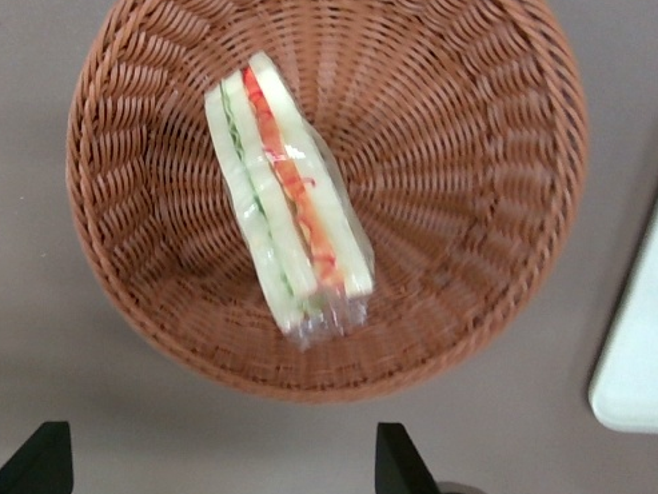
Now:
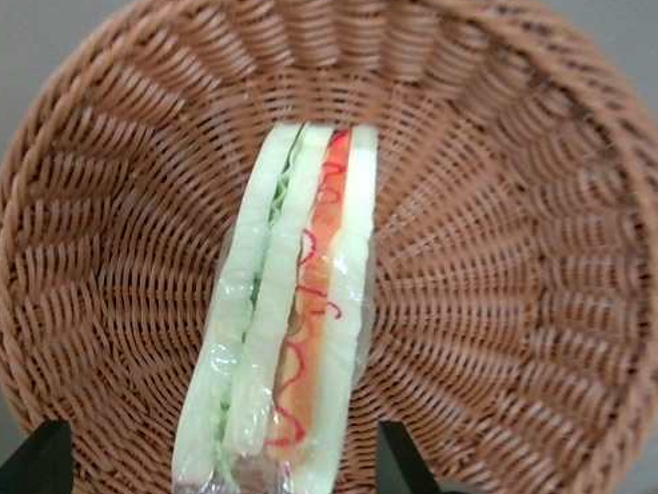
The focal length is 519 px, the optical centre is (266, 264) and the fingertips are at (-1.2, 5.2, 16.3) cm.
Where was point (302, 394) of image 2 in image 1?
[320, 241]
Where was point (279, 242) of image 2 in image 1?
[254, 167]
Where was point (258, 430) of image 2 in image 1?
[308, 277]
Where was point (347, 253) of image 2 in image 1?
[295, 143]
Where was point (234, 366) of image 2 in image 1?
[274, 253]
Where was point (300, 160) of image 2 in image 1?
[234, 107]
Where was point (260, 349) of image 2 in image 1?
[282, 234]
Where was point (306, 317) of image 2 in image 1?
[296, 198]
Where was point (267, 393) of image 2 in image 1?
[300, 255]
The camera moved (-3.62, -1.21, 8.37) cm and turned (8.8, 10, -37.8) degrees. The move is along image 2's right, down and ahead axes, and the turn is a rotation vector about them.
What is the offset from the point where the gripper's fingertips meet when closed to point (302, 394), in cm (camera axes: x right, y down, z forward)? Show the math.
Same point in image 1: (320, 241)
Lens distortion: small
With the camera's turn undone = (320, 241) rotated by (-8.8, -10, 37.8) degrees = (213, 325)
Parallax in x = 213 - 302 = -89 px
Pixels from centre = 213 - 266 = -53 px
Depth = (focal length · move right - pixels from centre · move ahead) / parallax = (519 · (-3.62) - (-53) · 8.37) / (-89) = (-1878.78 - (-443.61)) / (-89) = -1435.17 / (-89) = 16.1 cm
Right of the camera = (x - centre x) · depth / focal length = (302 - 266) · 16.1 / 519 = 1.1 cm
Down from the camera = (y - centre y) · depth / focal length = (394 - 264) · 16.1 / 519 = 4.0 cm
Offset = (right, down, depth) - fingertips = (1.1, 4.0, 16.1) - (-1.2, 5.2, 16.3) = (2.3, -1.2, -0.2) cm
Between the fingers? maybe
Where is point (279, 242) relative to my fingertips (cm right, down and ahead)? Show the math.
Same point in image 1: (254, 167)
Lens distortion: small
With the camera's turn undone = (254, 167) rotated by (-8.8, -10, 37.8) degrees = (206, 226)
Parallax in x = 206 - 279 = -73 px
Pixels from centre = 206 - 266 = -60 px
Depth = (focal length · move right - pixels from centre · move ahead) / parallax = (519 · (-3.62) - (-60) · 8.37) / (-73) = (-1878.78 - (-502.2)) / (-73) = -1376.58 / (-73) = 18.9 cm
Right of the camera = (x - centre x) · depth / focal length = (279 - 266) · 18.9 / 519 = 0.5 cm
Down from the camera = (y - centre y) · depth / focal length = (242 - 264) · 18.9 / 519 = -0.8 cm
Offset = (right, down, depth) - fingertips = (0.5, -0.8, 18.9) - (-1.2, 5.2, 16.3) = (1.7, -6.0, 2.6) cm
Between the fingers? no
